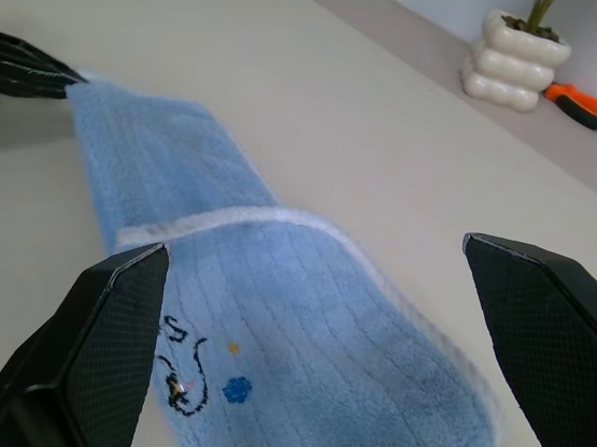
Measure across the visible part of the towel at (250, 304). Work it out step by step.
True span ≈ 12.4 cm
Edges: (157, 396), (332, 224)
Apparent span = sqrt((332 - 157)^2 + (396 - 224)^2) = 245 px
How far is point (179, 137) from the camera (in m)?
0.29
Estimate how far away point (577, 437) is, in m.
0.07
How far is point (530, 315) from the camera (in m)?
0.08
